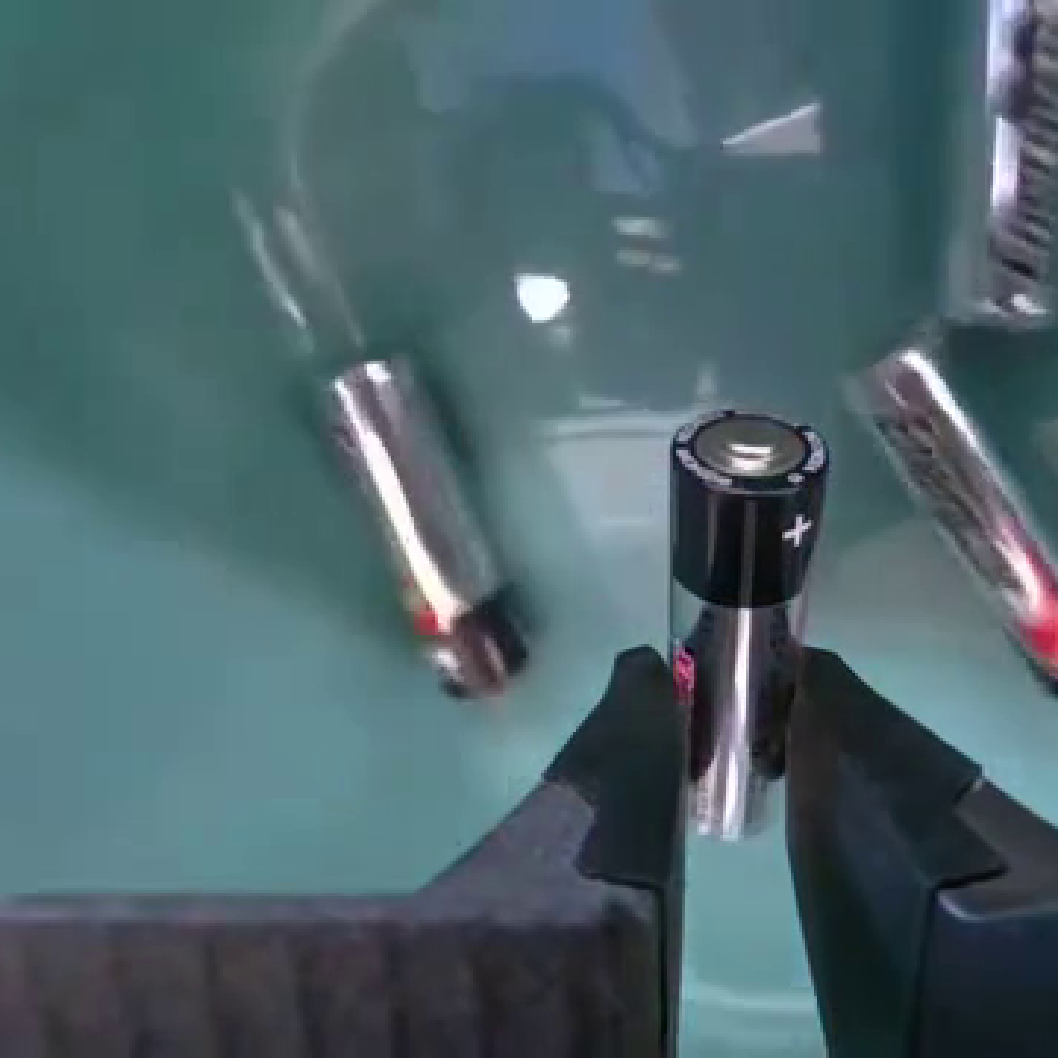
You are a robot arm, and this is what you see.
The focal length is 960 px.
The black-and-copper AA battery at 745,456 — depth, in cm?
That's 8.6 cm.
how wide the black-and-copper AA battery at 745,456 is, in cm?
Around 1.2 cm across.
